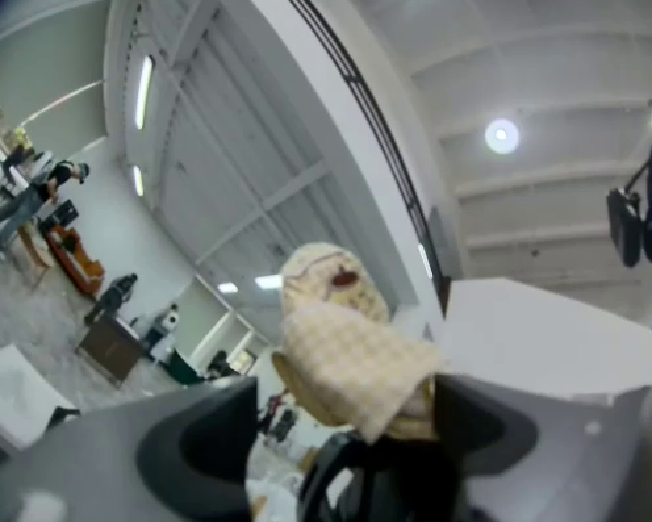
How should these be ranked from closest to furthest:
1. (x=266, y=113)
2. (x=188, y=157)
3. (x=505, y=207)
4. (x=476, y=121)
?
(x=266, y=113), (x=188, y=157), (x=476, y=121), (x=505, y=207)

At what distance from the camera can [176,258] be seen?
15.496 feet

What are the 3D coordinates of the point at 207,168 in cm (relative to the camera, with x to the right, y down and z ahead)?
(-156.4, -121.5, 232.0)

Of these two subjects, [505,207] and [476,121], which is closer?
[476,121]

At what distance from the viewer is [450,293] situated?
2.708m

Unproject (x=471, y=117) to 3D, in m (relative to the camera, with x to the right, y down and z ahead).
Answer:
(2.713, -2.886, 2.806)

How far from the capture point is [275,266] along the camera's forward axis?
119.59 inches

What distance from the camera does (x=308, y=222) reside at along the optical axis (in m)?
2.121

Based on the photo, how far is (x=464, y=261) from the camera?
4.254 metres

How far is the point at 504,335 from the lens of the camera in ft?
5.559

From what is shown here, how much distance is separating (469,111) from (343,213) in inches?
144.67

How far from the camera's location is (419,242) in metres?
2.338

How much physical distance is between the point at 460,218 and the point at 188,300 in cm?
758.8

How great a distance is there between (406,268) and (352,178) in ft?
2.702

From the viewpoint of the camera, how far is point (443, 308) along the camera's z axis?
261.2 centimetres

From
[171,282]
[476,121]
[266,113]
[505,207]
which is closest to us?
[266,113]

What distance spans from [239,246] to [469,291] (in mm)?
3742

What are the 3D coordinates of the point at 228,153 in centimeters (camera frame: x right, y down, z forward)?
(-110.1, -120.6, 199.2)

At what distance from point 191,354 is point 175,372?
66.1cm

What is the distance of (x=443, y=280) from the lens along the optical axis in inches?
119.43

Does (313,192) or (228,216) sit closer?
(313,192)

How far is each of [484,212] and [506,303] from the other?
10.746ft

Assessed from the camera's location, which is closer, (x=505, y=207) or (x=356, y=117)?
(x=356, y=117)
